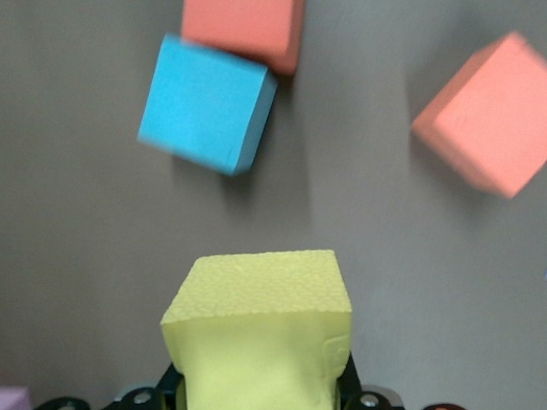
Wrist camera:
Question: I want the one farther from the camera, the yellow block located at (x=257, y=357) or the orange block located at (x=245, y=15).
Answer: The more distant is the orange block.

Question: Determine whether the spot at pixel (x=270, y=139) is positioned farther from the camera than the spot at pixel (x=458, y=142).
Answer: Yes.

Question: How far would I have to move to get from the spot at pixel (x=458, y=142) to the orange block located at (x=245, y=15) in a straight line?
Answer: ~135 mm

